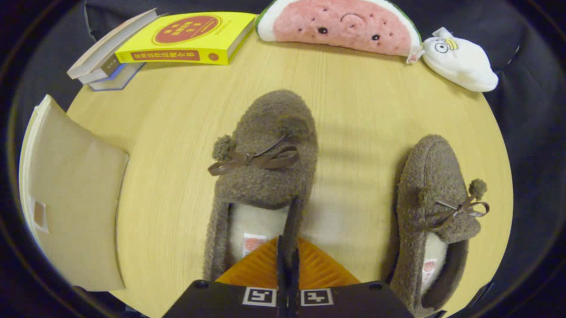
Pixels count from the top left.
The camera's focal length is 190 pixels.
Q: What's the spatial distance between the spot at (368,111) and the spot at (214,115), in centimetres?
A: 20.7 centimetres
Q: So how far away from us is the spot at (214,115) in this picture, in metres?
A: 0.233 metres
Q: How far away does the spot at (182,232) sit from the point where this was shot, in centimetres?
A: 17.5 centimetres
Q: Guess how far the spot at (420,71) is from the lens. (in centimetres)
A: 28.5 centimetres
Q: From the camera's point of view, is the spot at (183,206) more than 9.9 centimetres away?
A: Yes
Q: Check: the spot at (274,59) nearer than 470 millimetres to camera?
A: Yes
